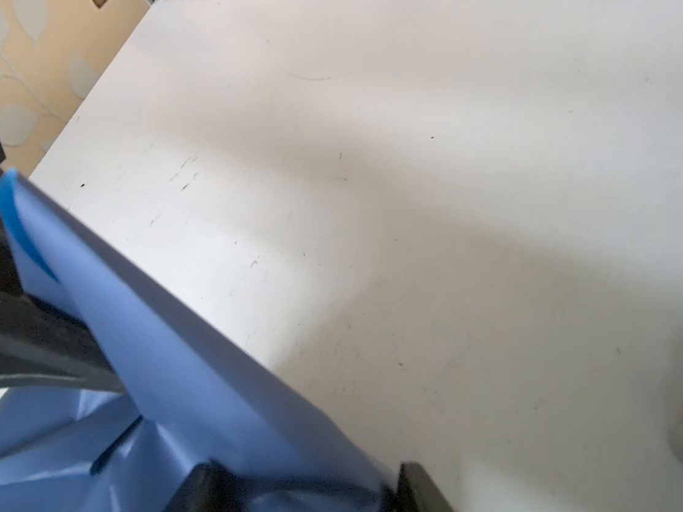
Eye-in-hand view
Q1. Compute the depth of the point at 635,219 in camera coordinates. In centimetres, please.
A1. It's about 21.3 centimetres away.

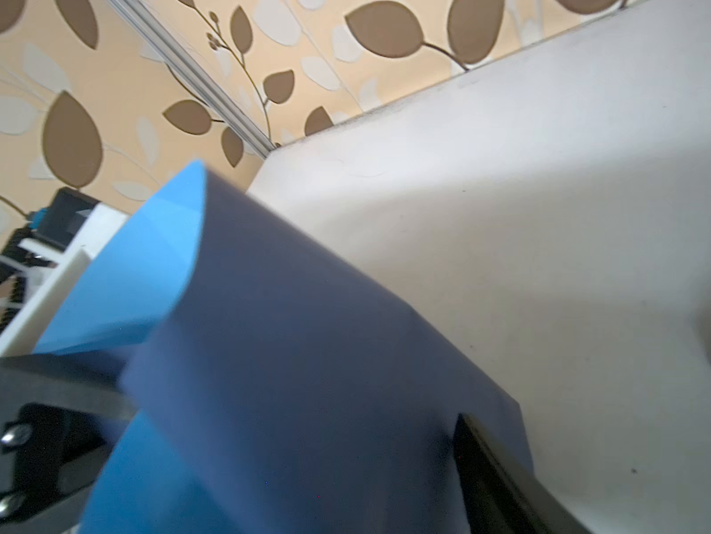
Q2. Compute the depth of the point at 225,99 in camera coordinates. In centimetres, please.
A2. It's about 66.9 centimetres away.

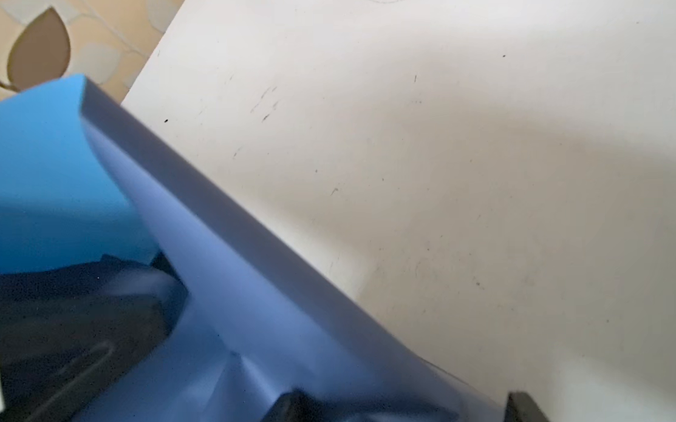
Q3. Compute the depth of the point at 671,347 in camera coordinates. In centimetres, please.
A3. It's about 15.6 centimetres away.

